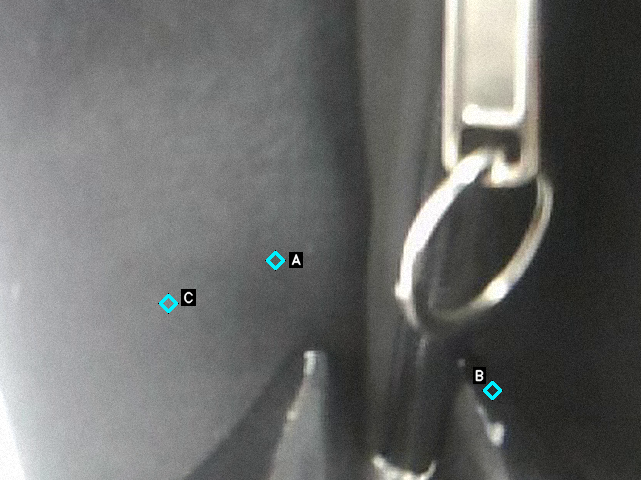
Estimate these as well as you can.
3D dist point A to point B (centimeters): 4.1
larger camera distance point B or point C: point C
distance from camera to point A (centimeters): 12.3
